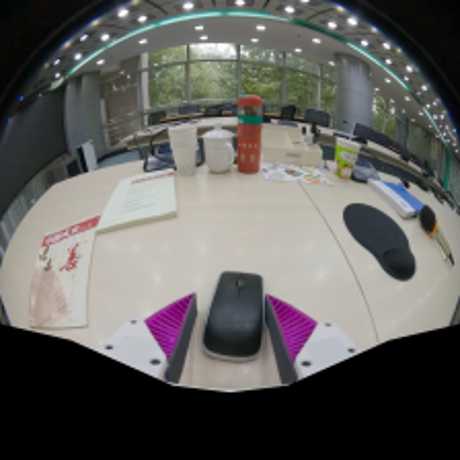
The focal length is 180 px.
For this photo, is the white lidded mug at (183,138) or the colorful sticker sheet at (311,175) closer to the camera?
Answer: the white lidded mug
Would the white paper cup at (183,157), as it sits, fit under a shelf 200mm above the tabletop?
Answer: yes
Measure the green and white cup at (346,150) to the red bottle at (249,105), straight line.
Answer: 309mm
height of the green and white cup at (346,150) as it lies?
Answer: 133mm
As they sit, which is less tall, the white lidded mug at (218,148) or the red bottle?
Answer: the white lidded mug
